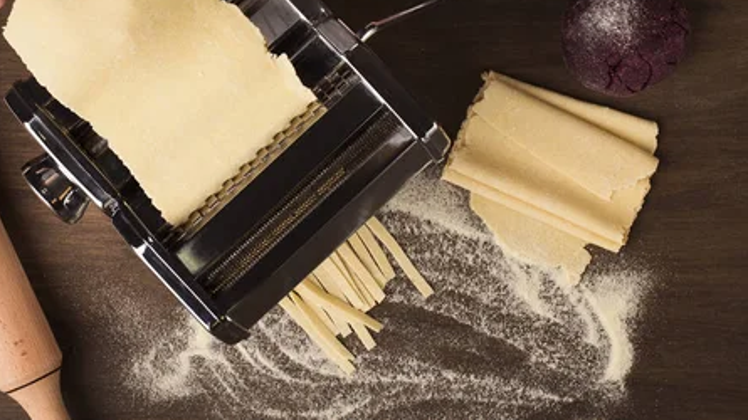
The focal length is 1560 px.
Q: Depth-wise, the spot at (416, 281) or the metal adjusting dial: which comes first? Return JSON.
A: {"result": "metal adjusting dial"}
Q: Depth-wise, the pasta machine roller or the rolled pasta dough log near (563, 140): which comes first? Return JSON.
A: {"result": "pasta machine roller"}
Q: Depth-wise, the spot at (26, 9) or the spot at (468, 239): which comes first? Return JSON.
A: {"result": "spot at (26, 9)"}
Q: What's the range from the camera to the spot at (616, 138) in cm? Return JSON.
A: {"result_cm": 110.6}
